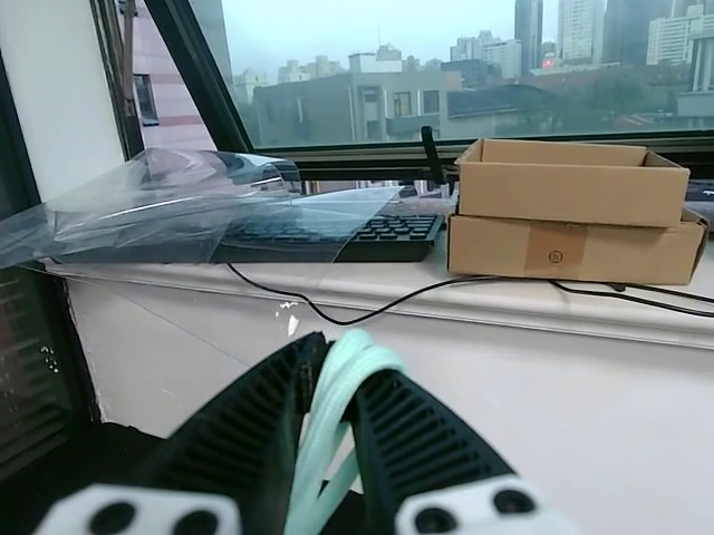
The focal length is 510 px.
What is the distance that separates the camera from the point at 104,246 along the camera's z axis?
585 millimetres

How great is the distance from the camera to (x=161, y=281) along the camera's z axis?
0.577 meters

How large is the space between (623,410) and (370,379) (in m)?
0.411

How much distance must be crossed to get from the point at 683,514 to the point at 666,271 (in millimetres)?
227

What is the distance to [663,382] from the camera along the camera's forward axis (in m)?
0.422

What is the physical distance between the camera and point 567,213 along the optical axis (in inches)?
15.63

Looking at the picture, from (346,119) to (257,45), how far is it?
0.168 meters

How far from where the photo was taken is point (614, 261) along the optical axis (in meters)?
0.413

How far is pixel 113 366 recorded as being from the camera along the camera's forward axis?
0.681 meters

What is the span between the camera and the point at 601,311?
396mm

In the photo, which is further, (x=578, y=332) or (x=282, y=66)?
(x=282, y=66)

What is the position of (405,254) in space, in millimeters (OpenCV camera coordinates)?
(51, -6, 500)

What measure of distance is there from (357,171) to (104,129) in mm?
349

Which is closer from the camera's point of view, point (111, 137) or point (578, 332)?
point (578, 332)

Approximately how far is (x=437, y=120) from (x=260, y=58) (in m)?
0.276

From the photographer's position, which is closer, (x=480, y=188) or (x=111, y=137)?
(x=480, y=188)

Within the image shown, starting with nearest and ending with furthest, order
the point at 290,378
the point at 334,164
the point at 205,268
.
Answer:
1. the point at 290,378
2. the point at 205,268
3. the point at 334,164

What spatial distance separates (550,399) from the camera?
1.518 feet

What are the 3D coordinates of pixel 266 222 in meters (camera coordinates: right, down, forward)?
(-0.102, -0.044, 0.590)

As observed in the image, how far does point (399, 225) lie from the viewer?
54.0 cm

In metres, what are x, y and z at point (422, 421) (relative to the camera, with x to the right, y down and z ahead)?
(0.014, 0.032, 0.100)

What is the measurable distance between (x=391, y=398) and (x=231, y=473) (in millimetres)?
37

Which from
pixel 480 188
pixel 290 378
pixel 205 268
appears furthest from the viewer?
pixel 205 268
